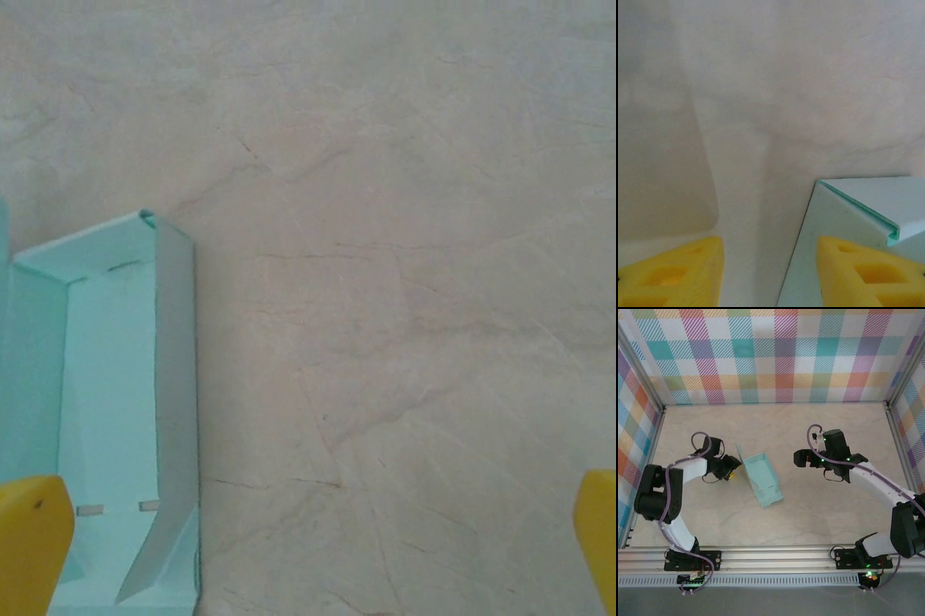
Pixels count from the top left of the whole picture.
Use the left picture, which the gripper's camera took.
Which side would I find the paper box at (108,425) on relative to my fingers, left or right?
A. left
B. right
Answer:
A
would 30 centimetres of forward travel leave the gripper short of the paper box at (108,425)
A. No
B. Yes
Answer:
A
